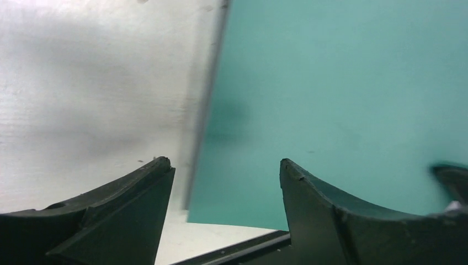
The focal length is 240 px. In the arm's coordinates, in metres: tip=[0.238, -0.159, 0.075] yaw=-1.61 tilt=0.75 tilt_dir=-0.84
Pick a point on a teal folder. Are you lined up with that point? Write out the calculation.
Teal folder: at (306, 107)
Spot straight below the gripper: (183, 130)
Gap right in the picture ≈ 0.118 m
Gap up in the picture ≈ 0.010 m
Picture right, in the arm's axes = (cos(yaw), sin(yaw)) = (cos(-1.61), sin(-1.61)) = (-0.039, -0.999)
Picture up, in the arm's axes = (-sin(yaw), cos(yaw)) = (0.999, -0.039)
Move = gap right × picture right + gap up × picture up = 0.118 × (-0.039, -0.999) + 0.010 × (0.999, -0.039) = (0.005, -0.118) m
Target = tip + move = (0.238, -0.159) + (0.005, -0.118) = (0.243, -0.277) m
Length of the move = √(0.005² + (-0.118)²) = 0.118 m
Lined up (within 0.02 m)? 0.118 ≥ 0.02, so no
